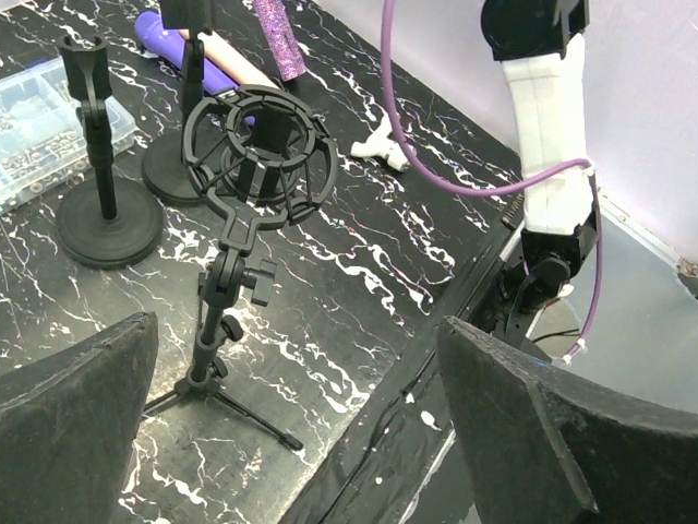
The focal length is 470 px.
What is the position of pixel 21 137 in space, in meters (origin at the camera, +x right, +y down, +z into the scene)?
(-0.368, -0.141, 0.493)

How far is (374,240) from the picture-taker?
24.76 inches

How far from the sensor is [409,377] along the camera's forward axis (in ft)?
1.828

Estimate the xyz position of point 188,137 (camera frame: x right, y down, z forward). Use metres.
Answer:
(-0.094, -0.073, 0.268)

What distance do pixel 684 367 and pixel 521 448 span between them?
0.760 metres

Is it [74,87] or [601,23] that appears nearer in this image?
[74,87]

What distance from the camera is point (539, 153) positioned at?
1.640 feet

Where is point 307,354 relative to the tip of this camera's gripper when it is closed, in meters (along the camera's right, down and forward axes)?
(-0.030, 0.084, 0.376)

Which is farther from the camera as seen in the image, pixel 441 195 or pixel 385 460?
pixel 441 195

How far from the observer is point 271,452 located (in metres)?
0.465

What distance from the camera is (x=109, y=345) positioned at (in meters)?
0.108

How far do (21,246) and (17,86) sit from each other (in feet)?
0.645

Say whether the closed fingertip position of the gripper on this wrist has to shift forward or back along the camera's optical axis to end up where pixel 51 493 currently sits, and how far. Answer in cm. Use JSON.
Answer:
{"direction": "back", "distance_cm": 6.7}

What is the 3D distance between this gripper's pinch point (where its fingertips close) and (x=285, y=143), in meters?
0.181

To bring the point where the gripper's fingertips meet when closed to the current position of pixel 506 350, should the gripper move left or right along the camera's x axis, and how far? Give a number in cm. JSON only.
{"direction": "right", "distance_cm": 5.3}

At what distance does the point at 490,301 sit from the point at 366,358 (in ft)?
0.656

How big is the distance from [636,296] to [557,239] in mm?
286

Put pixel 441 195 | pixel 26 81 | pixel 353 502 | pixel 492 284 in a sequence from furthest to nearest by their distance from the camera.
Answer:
pixel 441 195 → pixel 492 284 → pixel 26 81 → pixel 353 502

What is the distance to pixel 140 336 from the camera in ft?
0.416

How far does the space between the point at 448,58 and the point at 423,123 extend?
13.5 centimetres

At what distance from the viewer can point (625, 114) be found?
0.728 metres

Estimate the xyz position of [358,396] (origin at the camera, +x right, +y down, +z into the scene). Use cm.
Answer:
(0.9, 14.9, 52.3)

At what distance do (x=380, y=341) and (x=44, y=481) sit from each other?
1.629ft

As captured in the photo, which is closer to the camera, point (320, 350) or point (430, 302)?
point (320, 350)

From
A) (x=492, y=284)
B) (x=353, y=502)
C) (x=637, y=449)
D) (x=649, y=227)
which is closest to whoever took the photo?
(x=637, y=449)

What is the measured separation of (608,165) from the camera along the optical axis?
0.791m

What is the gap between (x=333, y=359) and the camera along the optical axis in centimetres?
53.3
